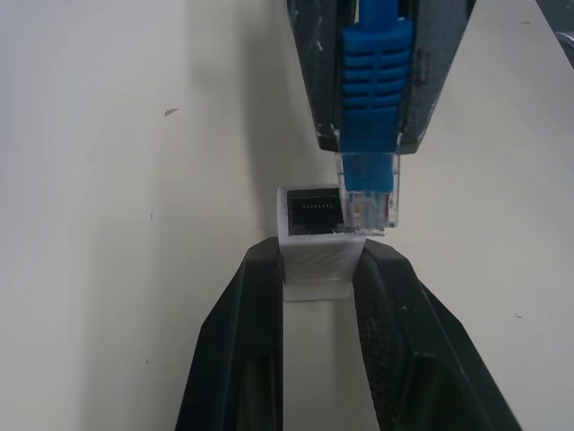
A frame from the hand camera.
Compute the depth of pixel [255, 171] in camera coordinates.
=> about 12.6 centimetres
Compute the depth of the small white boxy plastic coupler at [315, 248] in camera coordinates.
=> about 8.4 centimetres
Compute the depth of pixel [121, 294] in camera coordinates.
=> about 10.6 centimetres
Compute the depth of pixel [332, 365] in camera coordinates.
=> about 9.4 centimetres
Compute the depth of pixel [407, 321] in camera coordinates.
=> about 6.4 centimetres
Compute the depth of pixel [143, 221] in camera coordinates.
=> about 11.7 centimetres
